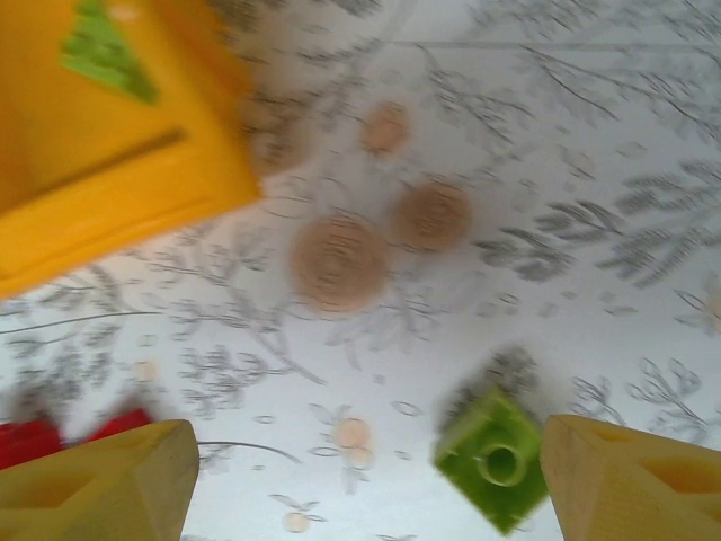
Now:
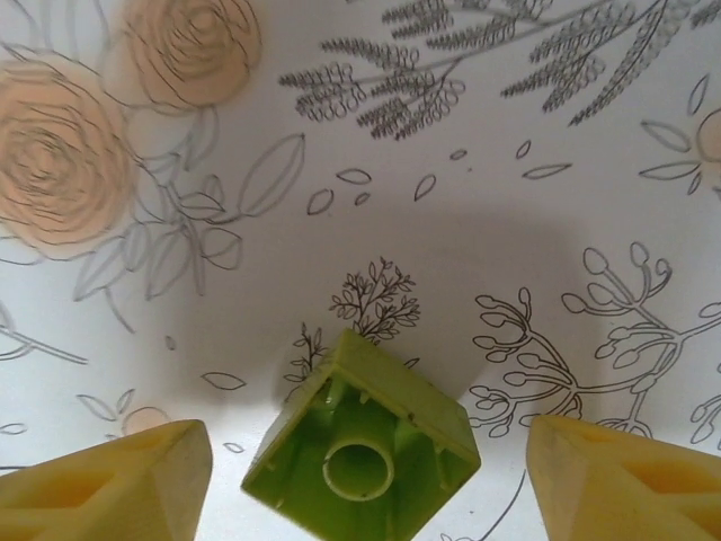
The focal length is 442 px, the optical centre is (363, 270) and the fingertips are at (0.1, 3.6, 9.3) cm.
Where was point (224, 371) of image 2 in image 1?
[411, 403]
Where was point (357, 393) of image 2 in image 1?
[507, 414]
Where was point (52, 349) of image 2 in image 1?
[306, 372]
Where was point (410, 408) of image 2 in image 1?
[535, 431]
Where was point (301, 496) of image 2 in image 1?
[465, 477]
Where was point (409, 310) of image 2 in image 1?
[530, 381]
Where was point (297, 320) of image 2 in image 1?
[461, 377]
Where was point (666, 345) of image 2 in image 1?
[697, 429]
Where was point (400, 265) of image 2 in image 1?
[529, 353]
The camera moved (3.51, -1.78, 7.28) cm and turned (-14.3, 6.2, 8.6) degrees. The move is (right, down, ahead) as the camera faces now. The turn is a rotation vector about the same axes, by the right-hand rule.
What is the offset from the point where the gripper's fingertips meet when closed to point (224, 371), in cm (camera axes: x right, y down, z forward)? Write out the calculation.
Match in image 1: (411, 403)
Lens distortion: small
Without the rotation = (411, 403) rotated by (14.3, -6.2, -8.6) degrees = (372, 284)
Disparity in x = 372 - 224 = 148 px
Pixels from centre = 372 - 363 = 9 px
Depth = (focal length * move right - pixels from centre * move ahead) / disparity = (442 * 3.51 - 9 * 7.28) / 148 = (1551.42 - 65.52) / 148 = 1485.9 / 148 = 10.0 cm
Right of the camera = (x - centre x) * depth / focal length = (224 - 363) * 10.0 / 442 = -3.1 cm
Down from the camera = (y - centre y) * depth / focal length = (371 - 270) * 10.0 / 442 = 2.3 cm
From the fingertips = (right, down, depth) - fingertips = (-3.1, 2.3, 10.0) - (0.1, 3.6, 9.3) = (-3.2, -1.3, 0.7) cm
Would closing now pinch that exact spot? maybe
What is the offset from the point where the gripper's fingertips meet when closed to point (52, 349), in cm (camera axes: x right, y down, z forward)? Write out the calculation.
Match in image 1: (306, 372)
Lens distortion: small
Without the rotation = (306, 372) rotated by (14.3, -6.2, -8.6) degrees = (266, 272)
Disparity in x = 266 - 52 = 214 px
Pixels from centre = 266 - 363 = -97 px
Depth = (focal length * move right - pixels from centre * move ahead) / disparity = (442 * 3.51 - (-97) * 7.28) / 214 = (1551.42 - (-706.16)) / 214 = 2257.58 / 214 = 10.5 cm
Right of the camera = (x - centre x) * depth / focal length = (52 - 363) * 10.5 / 442 = -7.4 cm
Down from the camera = (y - centre y) * depth / focal length = (349 - 270) * 10.5 / 442 = 1.9 cm
From the fingertips = (right, down, depth) - fingertips = (-7.4, 1.9, 10.5) - (0.1, 3.6, 9.3) = (-7.5, -1.7, 1.2) cm
Would closing now pinch that exact spot? no
